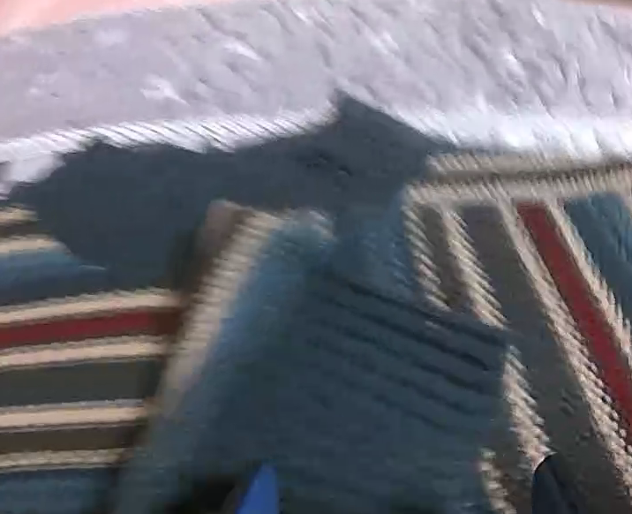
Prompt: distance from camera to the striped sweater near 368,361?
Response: It's about 17.9 cm away.

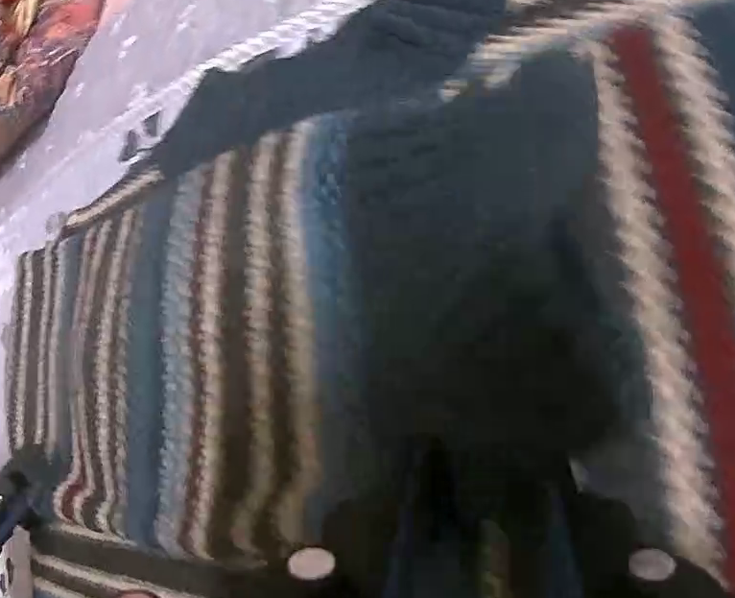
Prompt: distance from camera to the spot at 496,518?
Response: It's about 12.5 cm away.

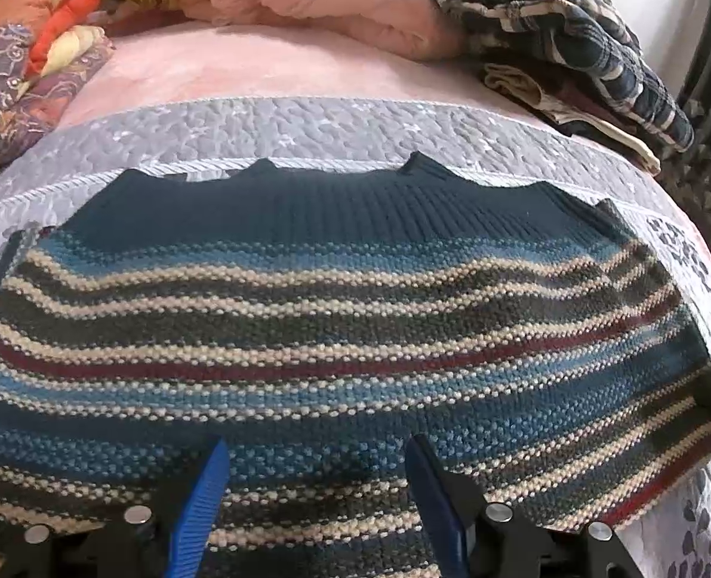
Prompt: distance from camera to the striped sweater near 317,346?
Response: It's about 15.3 cm away.

